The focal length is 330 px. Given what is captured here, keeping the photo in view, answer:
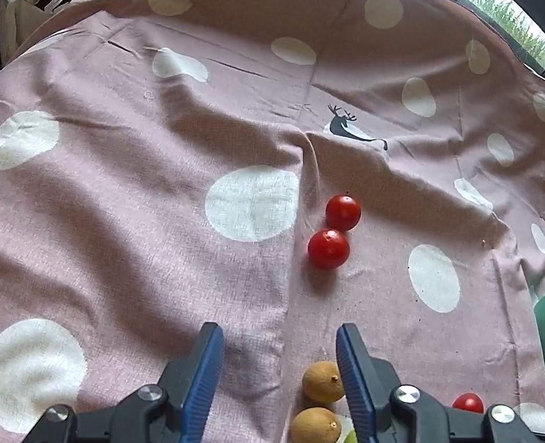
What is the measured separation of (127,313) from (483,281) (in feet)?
1.044

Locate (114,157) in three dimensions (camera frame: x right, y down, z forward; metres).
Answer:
(-0.114, -0.048, 0.213)

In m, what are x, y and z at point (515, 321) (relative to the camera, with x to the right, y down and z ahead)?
(0.237, 0.092, 0.241)

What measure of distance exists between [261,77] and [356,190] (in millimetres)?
174

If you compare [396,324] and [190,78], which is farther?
[190,78]

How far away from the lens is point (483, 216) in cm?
30.2

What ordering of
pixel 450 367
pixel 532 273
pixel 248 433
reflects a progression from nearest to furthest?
pixel 248 433, pixel 450 367, pixel 532 273

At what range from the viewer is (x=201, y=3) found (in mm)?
390

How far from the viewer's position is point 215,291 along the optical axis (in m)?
0.171

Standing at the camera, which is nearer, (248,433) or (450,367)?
(248,433)

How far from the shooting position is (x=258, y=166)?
0.238 m

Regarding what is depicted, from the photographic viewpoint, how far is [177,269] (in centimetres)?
17.3

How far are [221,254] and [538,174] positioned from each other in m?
0.623

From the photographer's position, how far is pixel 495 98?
0.465 metres

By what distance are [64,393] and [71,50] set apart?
1.047 feet

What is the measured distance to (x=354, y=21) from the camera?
1.397ft

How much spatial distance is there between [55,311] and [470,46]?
659 millimetres

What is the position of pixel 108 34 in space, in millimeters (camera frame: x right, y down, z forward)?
(-189, -221, 297)

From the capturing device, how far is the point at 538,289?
1.054ft

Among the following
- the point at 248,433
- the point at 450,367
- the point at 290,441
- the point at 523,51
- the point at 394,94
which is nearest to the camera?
the point at 248,433

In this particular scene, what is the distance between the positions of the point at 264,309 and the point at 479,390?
207 mm

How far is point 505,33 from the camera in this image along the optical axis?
0.931m

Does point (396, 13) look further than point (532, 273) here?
Yes
